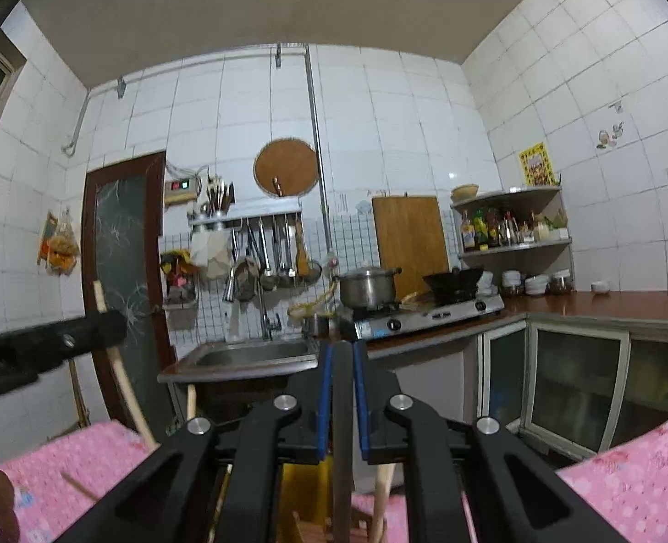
(1) Based on this photo, what's the distance between the surface at x=485, y=363 and the surface at x=427, y=120?
1: 40 cm
2: 64 cm
3: 100 cm
4: 158 cm
Solution: 4: 158 cm
(2) Identify the one closer to the camera: the surface at x=425, y=419 or the surface at x=485, y=363.
1: the surface at x=485, y=363
2: the surface at x=425, y=419
Solution: 2: the surface at x=425, y=419
(3) I'm trying to tell which is farther from the camera, the surface at x=427, y=120 or the surface at x=152, y=329.
1: the surface at x=152, y=329
2: the surface at x=427, y=120
Solution: 2: the surface at x=427, y=120
(4) How far is the surface at x=464, y=131 away from the surface at x=562, y=342?
1: 112 cm
2: 159 cm
3: 226 cm
Solution: 2: 159 cm
(5) Quick one: depth of the surface at x=421, y=398?
1: 181 cm
2: 102 cm
Solution: 2: 102 cm
